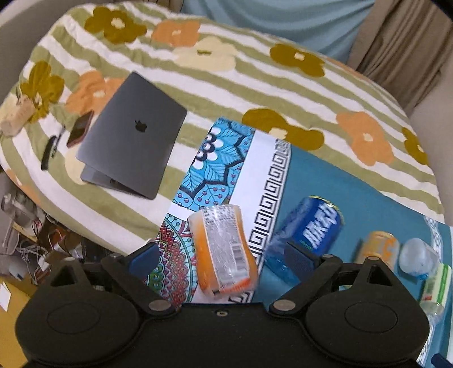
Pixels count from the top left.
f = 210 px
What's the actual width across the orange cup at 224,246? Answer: 5.0 centimetres
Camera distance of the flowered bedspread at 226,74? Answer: 65.4 centimetres
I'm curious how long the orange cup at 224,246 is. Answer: 8.4 centimetres
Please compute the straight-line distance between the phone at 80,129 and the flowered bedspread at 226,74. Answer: 51.7 centimetres
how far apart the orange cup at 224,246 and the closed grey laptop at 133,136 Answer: 37.9 centimetres
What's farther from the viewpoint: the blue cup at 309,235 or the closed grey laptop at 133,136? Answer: the closed grey laptop
